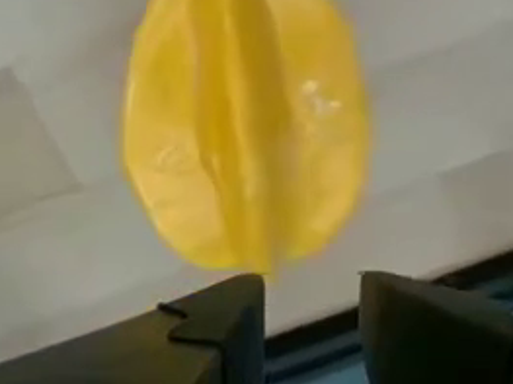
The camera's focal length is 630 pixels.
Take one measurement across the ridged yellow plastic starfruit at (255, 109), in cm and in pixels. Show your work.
Real size ≈ 6.9 cm
Endpoints: (125, 90), (370, 127)
Size in pixels = √((370 - 125)² + (127 - 90)²) = 248 px
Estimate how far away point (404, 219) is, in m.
0.245
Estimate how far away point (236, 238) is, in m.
0.174
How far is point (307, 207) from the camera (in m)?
0.179
